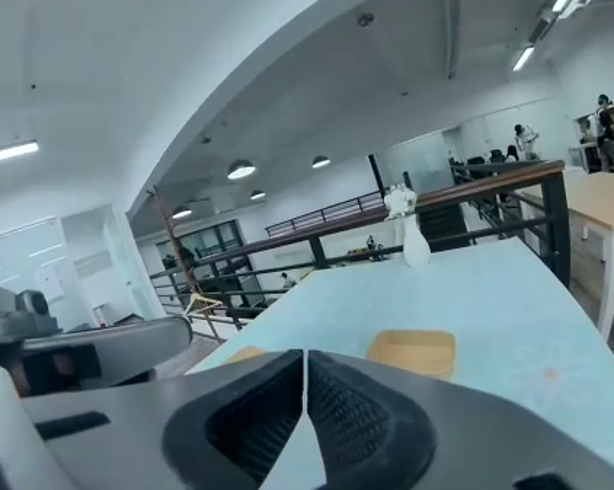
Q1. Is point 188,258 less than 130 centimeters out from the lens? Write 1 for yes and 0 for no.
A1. 0

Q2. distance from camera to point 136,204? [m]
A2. 2.875 meters.

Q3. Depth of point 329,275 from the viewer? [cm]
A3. 109.2 centimeters.

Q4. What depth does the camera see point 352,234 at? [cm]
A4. 675.7 centimeters.

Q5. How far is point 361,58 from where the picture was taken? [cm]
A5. 327.3 centimeters.

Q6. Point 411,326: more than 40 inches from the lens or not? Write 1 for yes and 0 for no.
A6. 0

